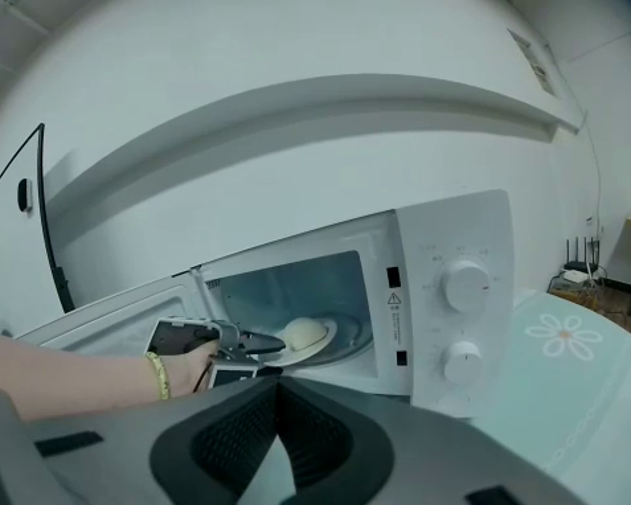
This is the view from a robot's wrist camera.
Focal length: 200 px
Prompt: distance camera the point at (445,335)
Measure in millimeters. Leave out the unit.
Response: 173

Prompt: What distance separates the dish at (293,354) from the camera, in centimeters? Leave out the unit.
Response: 31.9

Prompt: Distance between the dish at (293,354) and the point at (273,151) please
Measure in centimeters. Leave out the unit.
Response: 68.7

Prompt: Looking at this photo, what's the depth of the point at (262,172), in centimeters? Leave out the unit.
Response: 69.9

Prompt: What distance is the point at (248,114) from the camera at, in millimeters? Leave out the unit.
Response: 637

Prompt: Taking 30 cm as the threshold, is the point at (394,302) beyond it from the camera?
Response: no

